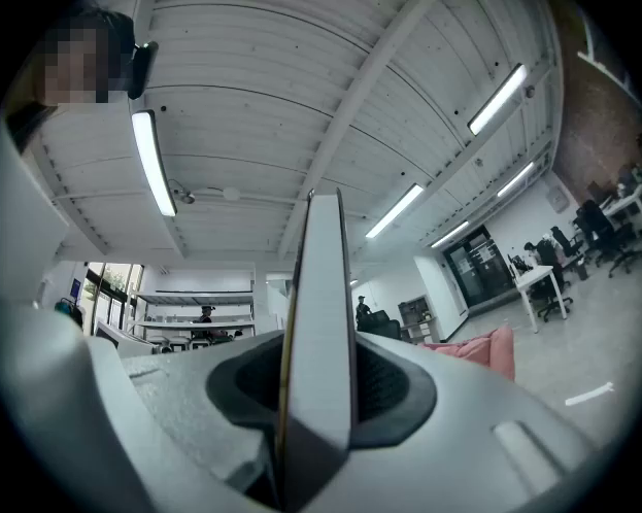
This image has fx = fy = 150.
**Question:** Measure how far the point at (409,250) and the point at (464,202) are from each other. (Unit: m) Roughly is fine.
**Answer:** 1.97 m

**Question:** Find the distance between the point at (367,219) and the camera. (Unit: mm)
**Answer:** 3018 mm

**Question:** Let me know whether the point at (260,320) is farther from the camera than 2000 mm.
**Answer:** Yes

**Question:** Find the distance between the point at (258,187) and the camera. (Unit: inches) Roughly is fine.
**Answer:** 75 in

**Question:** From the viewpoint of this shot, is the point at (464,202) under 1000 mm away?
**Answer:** No

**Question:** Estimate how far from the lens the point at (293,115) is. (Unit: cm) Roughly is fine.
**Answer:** 122 cm

